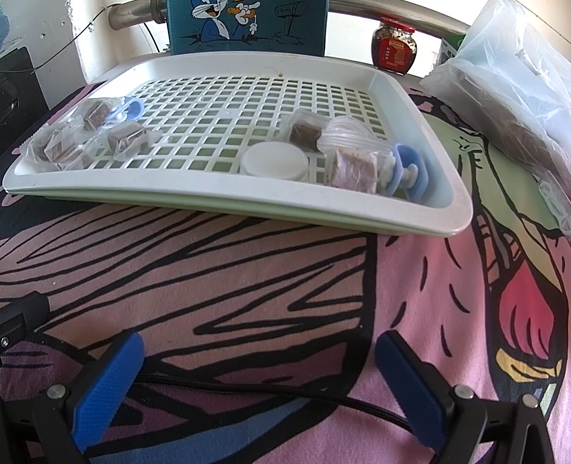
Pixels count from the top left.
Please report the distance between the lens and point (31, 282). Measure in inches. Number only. 4.5
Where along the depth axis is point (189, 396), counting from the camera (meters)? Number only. 0.092
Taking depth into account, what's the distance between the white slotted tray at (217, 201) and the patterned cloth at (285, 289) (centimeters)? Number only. 5.1
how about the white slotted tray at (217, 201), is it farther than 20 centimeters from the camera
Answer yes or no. No
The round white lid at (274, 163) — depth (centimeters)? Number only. 15.2
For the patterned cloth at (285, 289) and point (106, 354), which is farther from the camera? patterned cloth at (285, 289)
